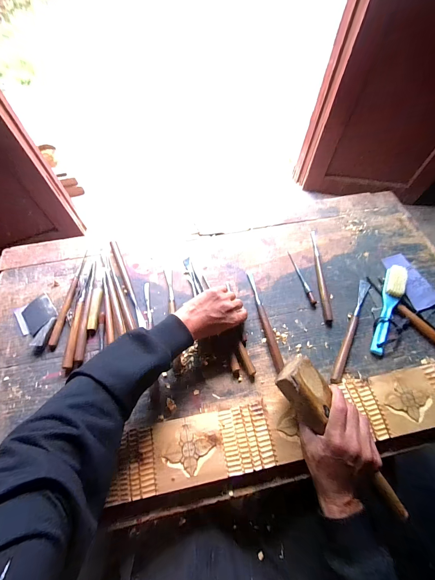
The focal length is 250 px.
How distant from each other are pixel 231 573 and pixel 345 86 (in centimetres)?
149.2

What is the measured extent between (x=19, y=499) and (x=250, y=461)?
31.2 cm

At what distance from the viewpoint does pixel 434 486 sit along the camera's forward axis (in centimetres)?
79.1

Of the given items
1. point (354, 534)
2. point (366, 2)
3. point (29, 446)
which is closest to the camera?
point (29, 446)

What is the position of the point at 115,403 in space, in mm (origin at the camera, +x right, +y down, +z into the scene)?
(-138, 153, 335)

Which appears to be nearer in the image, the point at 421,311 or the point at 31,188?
the point at 421,311

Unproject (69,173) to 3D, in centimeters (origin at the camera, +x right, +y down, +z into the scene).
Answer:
(-83.9, -65.9, 141.0)

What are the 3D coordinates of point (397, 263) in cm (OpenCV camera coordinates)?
(45.0, -6.6, 62.3)

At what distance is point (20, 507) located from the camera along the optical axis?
0.221 metres

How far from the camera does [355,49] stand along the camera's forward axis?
90.9cm

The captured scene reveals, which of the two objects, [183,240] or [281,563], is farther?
[183,240]

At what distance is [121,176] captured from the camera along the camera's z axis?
1.609 m

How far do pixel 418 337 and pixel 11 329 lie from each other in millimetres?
886

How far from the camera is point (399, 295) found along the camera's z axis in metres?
0.545

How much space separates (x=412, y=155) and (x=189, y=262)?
134.8 cm

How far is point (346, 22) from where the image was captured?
2.942ft

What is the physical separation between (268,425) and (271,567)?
24.4cm

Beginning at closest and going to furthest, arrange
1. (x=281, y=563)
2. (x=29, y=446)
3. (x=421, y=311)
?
(x=29, y=446), (x=281, y=563), (x=421, y=311)

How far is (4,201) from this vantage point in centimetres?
102.6

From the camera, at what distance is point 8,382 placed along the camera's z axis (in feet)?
1.626

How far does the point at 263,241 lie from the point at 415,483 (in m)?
0.924

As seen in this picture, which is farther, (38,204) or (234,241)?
(38,204)

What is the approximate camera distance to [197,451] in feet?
1.356
